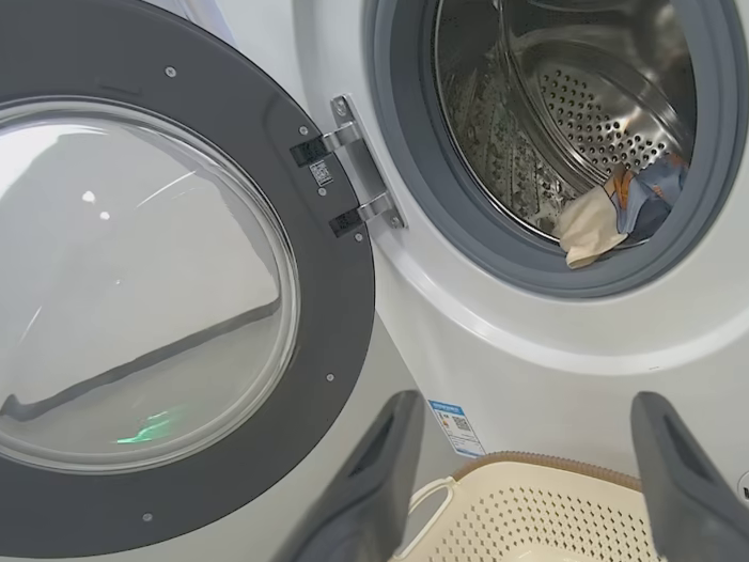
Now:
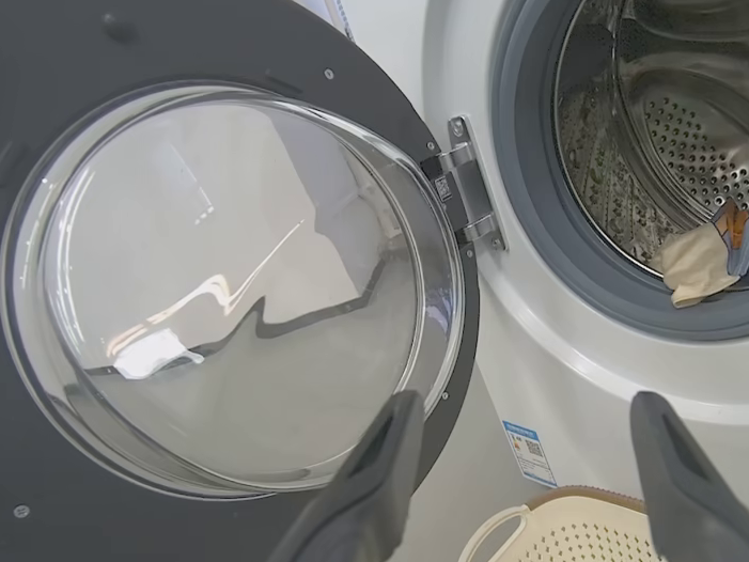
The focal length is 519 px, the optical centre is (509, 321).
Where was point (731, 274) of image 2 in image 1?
[620, 232]
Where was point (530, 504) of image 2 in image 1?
[455, 475]
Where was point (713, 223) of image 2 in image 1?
[602, 186]
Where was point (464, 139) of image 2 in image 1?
[348, 118]
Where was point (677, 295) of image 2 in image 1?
[571, 256]
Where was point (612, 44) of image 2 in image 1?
[500, 19]
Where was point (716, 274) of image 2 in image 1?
[605, 233]
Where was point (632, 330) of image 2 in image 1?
[534, 296]
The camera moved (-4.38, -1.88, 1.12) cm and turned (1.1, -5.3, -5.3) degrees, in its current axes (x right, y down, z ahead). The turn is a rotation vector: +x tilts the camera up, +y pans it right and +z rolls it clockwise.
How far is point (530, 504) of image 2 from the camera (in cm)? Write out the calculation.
In image 1: (455, 475)
Lens distortion: small
Corrected for the turn = (455, 475) rotated by (-1.1, 5.3, 5.3) degrees = (489, 481)
Shift in x = 489 - 530 = -41 px
Pixels from centre = 489 - 509 = -20 px
Depth = (focal length * move right - pixels from centre * move ahead) / shift = (519 * (-4.38) - (-20) * 1.12) / (-41) = (-2273.22 - (-22.4)) / (-41) = -2250.82 / (-41) = 54.9 cm
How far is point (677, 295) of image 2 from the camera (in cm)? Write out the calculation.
In image 1: (571, 256)
Lens distortion: small
Corrected for the turn = (571, 256) rotated by (-1.1, 5.3, 5.3) degrees = (626, 273)
Shift in x = 626 - 677 = -51 px
Pixels from centre = 626 - 509 = 117 px
Depth = (focal length * move right - pixels from centre * move ahead) / shift = (519 * (-4.38) - 117 * 1.12) / (-51) = (-2273.22 - 131.04) / (-51) = -2404.26 / (-51) = 47.1 cm
